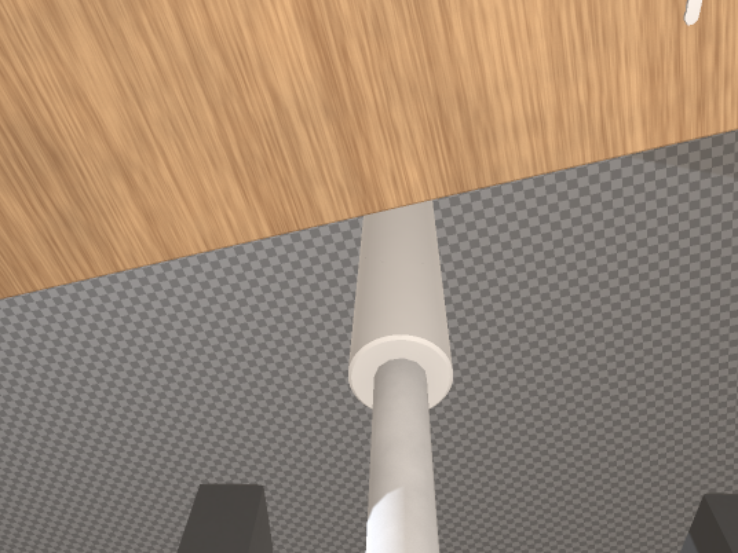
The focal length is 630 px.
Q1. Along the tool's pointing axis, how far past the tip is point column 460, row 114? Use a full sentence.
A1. The remaining forward travel before the fingers are even with point column 460, row 114 is 14.1 inches.

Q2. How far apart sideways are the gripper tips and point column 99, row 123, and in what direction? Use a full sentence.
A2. The lateral move that lines the hand up with point column 99, row 123 is 8.8 inches left.

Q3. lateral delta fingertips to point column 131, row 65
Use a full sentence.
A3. The TCP must translate sideways to align with point column 131, row 65, by 7.6 inches left.

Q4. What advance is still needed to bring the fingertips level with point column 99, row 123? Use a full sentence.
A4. The along-axis distance from the fingertips to point column 99, row 123 works out to 14.0 inches.

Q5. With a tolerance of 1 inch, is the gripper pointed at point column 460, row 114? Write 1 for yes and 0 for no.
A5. 0

